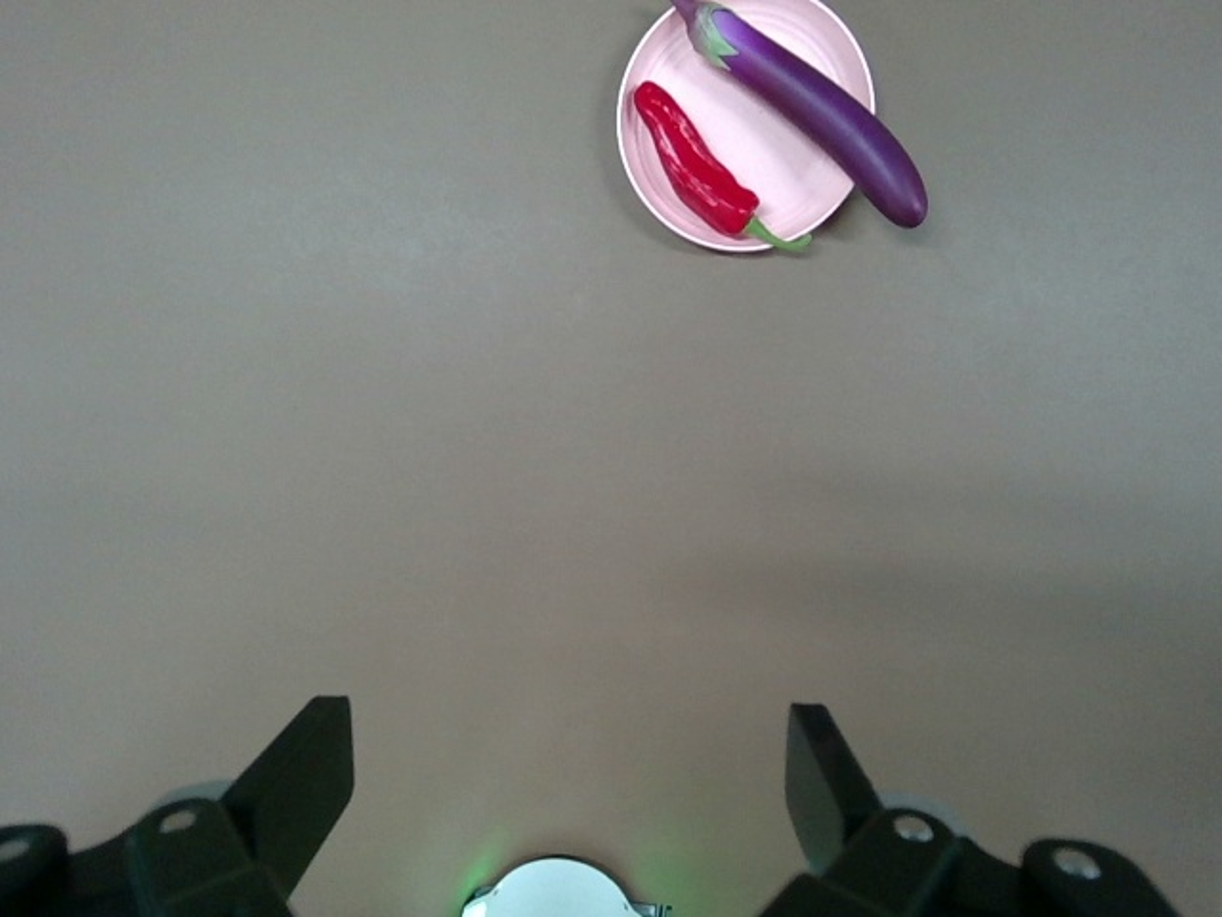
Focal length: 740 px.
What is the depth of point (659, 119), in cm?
57.3
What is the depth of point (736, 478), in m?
0.644
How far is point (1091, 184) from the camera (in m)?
0.593
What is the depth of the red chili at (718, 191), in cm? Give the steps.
Physical size ≈ 15.3 cm
Endpoints: (635, 106), (771, 245)
Size in the image = √((771 - 635)² + (245 - 106)²) = 194 px
Distance from the camera = focal length × physical size / size in the image = 740 × 15.3 / 194 = 58.4 cm
